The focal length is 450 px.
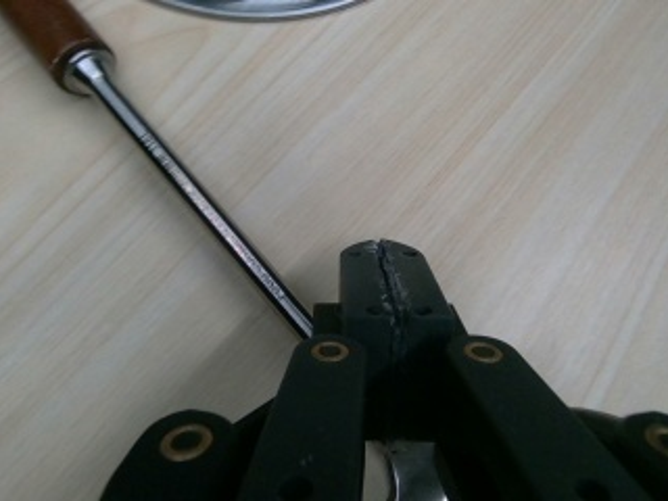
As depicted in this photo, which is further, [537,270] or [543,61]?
[543,61]

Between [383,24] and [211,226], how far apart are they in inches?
3.54

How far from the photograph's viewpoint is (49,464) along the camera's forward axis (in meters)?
0.105

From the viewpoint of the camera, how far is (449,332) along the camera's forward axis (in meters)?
0.077

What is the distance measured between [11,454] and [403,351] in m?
0.095

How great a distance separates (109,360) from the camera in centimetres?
11.3

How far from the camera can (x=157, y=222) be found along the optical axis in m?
0.124

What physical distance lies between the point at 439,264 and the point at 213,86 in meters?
0.086

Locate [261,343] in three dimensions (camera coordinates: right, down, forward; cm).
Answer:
(-1.9, 2.4, 11.7)

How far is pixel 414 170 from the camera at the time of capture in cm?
13.6

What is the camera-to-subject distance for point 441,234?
131 mm

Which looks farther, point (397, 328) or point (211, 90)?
point (211, 90)

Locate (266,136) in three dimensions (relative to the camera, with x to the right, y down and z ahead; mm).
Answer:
(-20, -34, 134)

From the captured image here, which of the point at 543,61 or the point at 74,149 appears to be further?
the point at 543,61

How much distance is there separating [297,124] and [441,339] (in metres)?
0.085

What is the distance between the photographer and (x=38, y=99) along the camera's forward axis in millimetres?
130

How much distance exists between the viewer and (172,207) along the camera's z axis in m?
0.126
